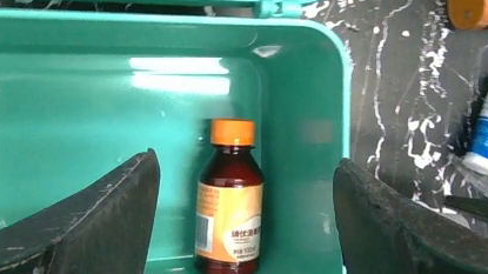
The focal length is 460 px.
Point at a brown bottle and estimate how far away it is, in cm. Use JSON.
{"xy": [229, 189], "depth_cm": 28.5}
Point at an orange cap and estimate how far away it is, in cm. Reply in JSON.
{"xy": [227, 131], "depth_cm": 29.2}
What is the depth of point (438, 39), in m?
0.37
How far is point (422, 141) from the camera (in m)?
0.37
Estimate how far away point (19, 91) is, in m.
0.29
